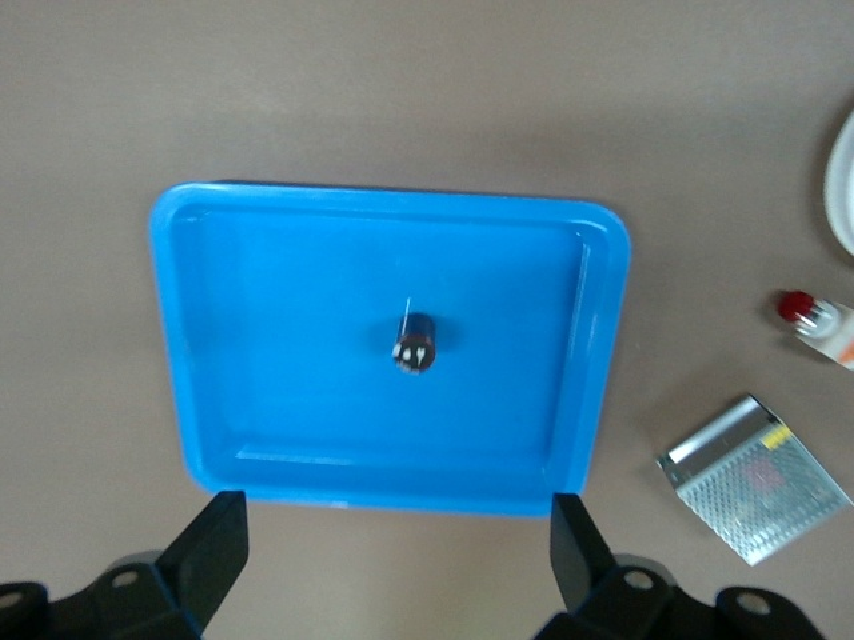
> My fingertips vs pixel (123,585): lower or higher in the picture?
Higher
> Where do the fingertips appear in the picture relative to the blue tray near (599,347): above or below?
Below
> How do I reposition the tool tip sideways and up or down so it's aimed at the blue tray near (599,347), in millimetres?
Right by 136 mm / up by 27 mm
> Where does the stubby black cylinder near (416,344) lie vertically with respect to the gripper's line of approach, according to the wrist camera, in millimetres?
Up by 31 mm
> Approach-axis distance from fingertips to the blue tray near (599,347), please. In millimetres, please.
224 mm
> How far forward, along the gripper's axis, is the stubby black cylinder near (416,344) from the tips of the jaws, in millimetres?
203 mm
